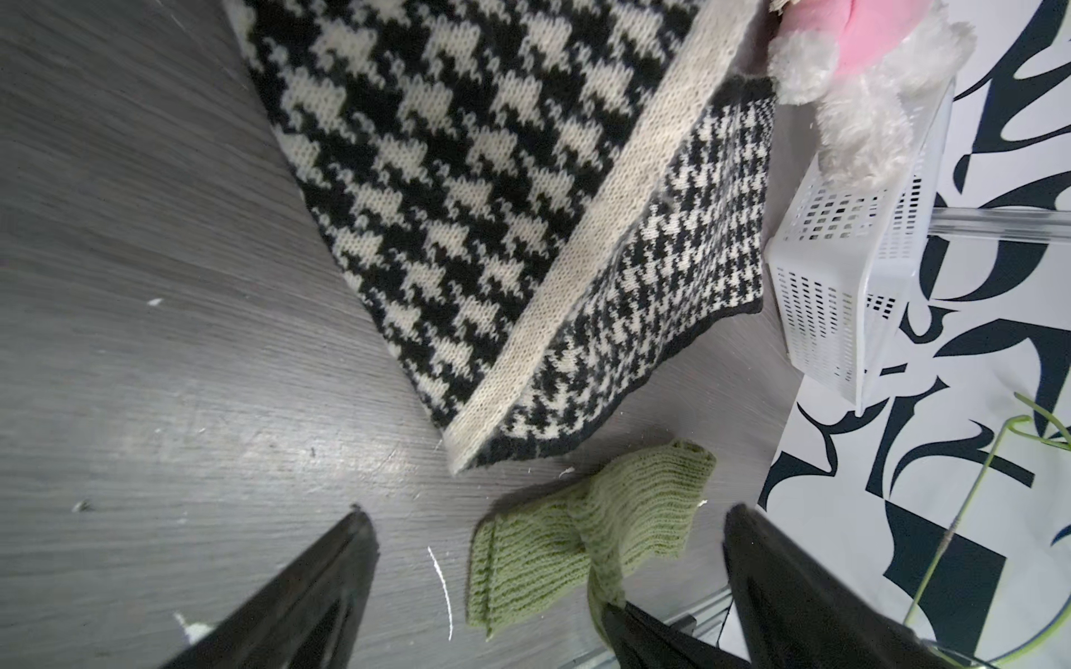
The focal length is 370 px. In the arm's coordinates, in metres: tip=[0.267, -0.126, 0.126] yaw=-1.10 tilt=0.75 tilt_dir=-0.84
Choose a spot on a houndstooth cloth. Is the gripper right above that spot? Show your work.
Houndstooth cloth: pixel (526, 151)
Spot straight below the gripper: (385, 384)
Error right in the image ≈ 0.039 m
Error up in the image ≈ 0.092 m
Image right, in the arm's axes = (cos(yaw), sin(yaw)) = (cos(-1.10), sin(-1.10)) = (0.454, -0.891)
Image up, in the arm's axes = (-sin(yaw), cos(yaw)) = (0.891, 0.454)
Move = error right · image right + error up · image up = 0.039 · (0.454, -0.891) + 0.092 · (0.891, 0.454) = (0.100, 0.007) m
Target = tip + move = (0.267, -0.126) + (0.100, 0.007) = (0.367, -0.119) m
Length of the move = √(0.100² + 0.007²) = 0.100 m
Lined up (within 0.02 m)? 0.100 ≥ 0.02, so no
